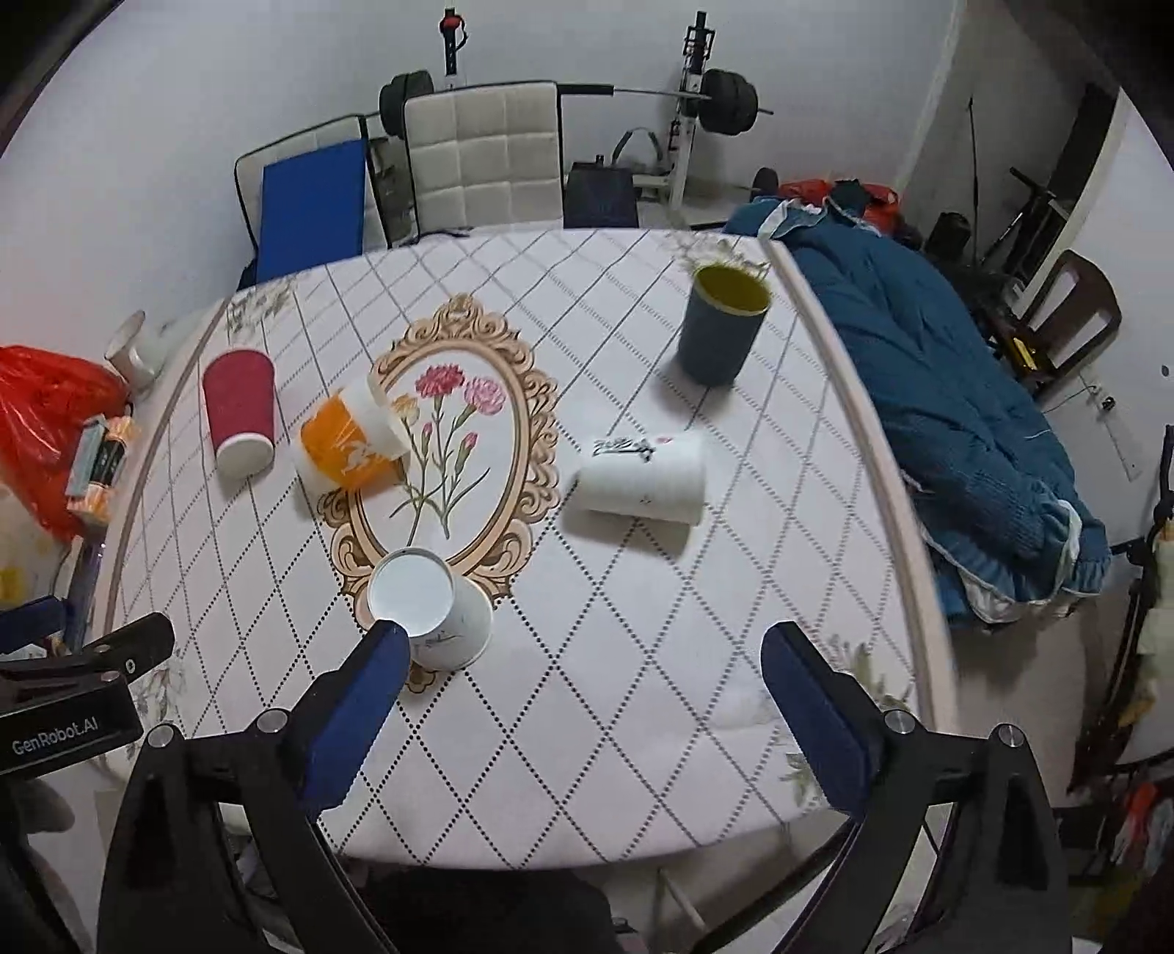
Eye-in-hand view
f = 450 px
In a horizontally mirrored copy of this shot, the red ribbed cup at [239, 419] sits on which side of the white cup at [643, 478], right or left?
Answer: Right.
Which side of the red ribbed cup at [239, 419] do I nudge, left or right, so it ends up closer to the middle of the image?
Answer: Left.
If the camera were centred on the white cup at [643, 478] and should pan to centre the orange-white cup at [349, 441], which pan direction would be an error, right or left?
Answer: Right.
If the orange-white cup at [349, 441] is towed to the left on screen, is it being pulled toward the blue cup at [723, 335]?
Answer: No.
